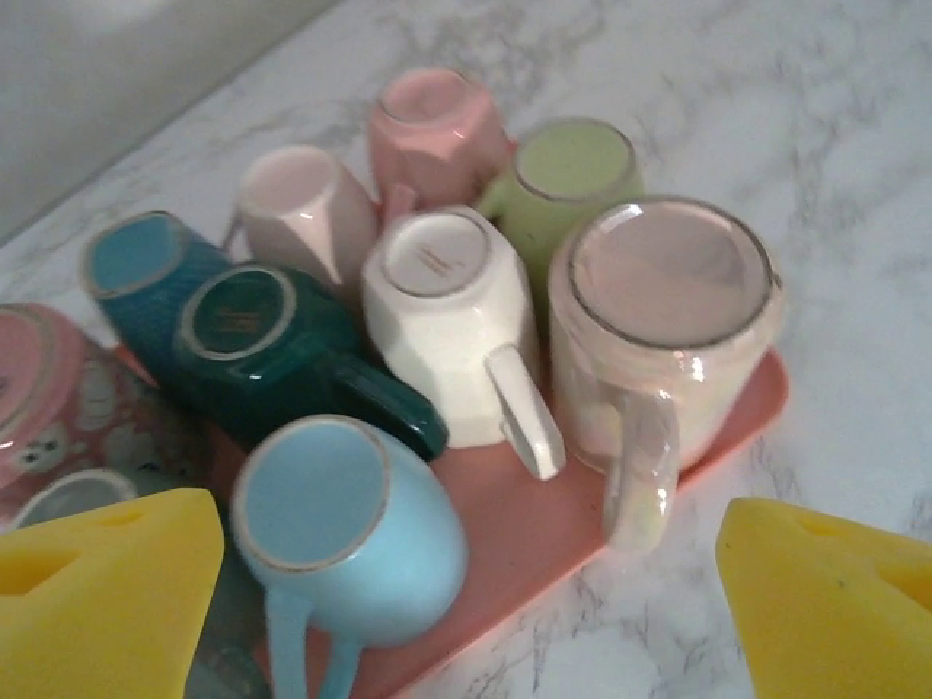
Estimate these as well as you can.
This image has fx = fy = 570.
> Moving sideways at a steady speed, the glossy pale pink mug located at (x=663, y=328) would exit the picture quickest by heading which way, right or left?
Right.
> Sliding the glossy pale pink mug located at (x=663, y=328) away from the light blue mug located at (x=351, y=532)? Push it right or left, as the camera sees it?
Right.
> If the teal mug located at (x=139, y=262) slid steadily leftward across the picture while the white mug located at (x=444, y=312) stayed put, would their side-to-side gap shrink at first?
No.
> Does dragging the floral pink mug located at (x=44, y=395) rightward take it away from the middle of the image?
No.
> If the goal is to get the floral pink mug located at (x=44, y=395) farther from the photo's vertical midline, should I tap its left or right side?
Right.
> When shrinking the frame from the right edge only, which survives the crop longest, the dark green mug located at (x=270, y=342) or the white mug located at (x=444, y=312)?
The dark green mug.
